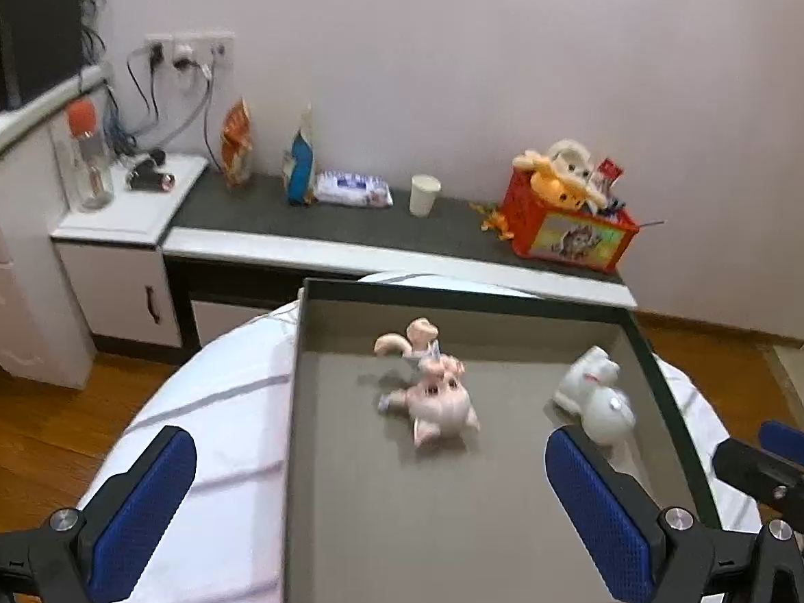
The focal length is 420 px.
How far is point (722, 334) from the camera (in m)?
1.626
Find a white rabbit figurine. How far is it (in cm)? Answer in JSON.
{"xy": [588, 378], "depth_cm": 28.1}
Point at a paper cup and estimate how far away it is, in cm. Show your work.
Position in the image: (424, 194)
Edge pixels: (423, 217), (427, 174)
Apparent size = √((427 - 423)² + (217 - 174)²) = 43 px
Actual size ≈ 11.0 cm
Distance = focal length · actual size / apparent size = 420 · 11.0 / 43 = 107.4 cm
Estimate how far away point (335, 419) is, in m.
0.280
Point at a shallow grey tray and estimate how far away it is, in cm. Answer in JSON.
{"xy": [515, 584], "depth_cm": 20.8}
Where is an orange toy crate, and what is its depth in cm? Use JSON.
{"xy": [566, 227], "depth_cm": 95.6}
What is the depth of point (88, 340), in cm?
101.8
